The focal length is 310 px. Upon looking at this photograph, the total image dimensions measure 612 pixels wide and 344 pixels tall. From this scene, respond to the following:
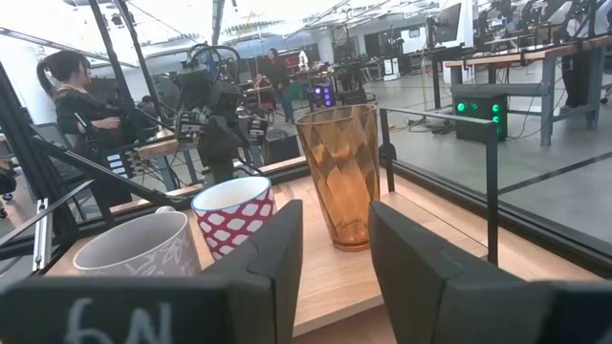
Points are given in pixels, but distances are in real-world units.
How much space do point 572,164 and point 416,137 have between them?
180.0 cm

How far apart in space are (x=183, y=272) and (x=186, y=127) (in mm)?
333

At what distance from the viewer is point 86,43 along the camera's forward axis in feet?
10.947

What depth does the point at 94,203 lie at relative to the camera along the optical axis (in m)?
0.744

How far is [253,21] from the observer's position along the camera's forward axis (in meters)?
3.966

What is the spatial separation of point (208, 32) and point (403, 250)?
4279 mm

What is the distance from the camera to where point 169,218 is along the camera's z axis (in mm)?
338

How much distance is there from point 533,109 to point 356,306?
3757mm

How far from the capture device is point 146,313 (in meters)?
0.036

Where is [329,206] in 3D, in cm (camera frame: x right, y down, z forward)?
(2.7, 4.0, 36.3)

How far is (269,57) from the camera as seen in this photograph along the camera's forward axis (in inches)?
161.02

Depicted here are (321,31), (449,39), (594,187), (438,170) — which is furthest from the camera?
(321,31)

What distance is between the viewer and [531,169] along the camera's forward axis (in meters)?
2.524

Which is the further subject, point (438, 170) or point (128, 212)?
point (438, 170)

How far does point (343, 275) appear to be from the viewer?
1.113ft

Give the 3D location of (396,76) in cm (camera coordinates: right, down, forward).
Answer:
(125.7, -132.8, 432.0)

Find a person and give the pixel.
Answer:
(73,96)

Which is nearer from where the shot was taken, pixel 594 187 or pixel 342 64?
pixel 594 187
